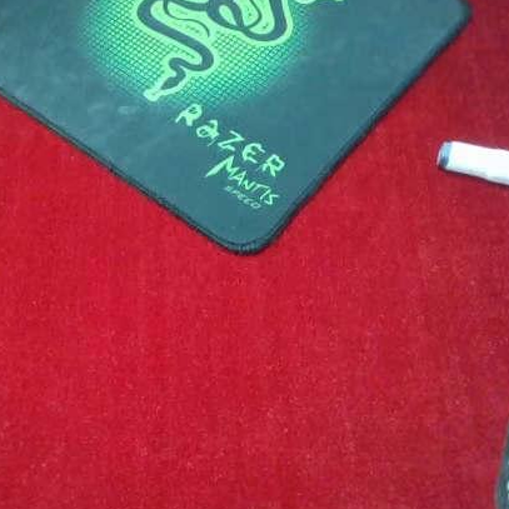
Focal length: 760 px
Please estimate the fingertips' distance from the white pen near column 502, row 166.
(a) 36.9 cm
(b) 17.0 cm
a
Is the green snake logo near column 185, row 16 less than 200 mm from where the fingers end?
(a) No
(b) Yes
a
